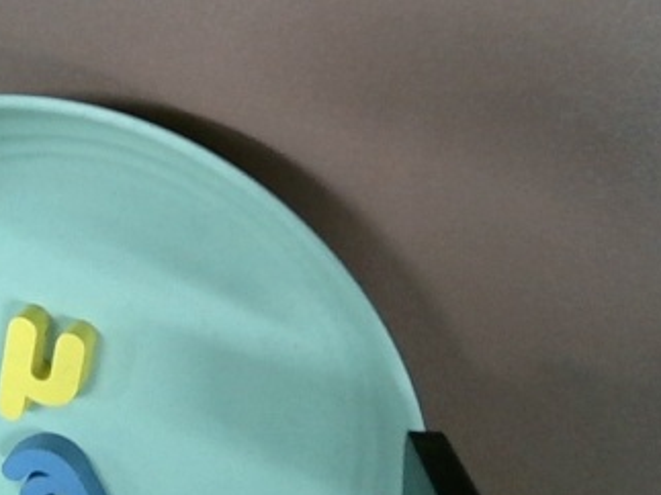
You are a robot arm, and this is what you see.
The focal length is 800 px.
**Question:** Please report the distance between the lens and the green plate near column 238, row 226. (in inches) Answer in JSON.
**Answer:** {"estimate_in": 7.8}

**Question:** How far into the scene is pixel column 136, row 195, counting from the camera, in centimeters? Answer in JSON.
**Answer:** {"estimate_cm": 20.1}

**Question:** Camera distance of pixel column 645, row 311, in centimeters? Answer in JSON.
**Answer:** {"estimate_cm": 20.8}

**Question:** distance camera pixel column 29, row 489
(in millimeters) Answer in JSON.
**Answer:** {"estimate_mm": 231}

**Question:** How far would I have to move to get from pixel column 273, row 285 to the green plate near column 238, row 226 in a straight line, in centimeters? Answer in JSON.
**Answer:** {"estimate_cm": 1.8}

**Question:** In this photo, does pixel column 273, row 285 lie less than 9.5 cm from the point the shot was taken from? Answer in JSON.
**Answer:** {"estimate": false}

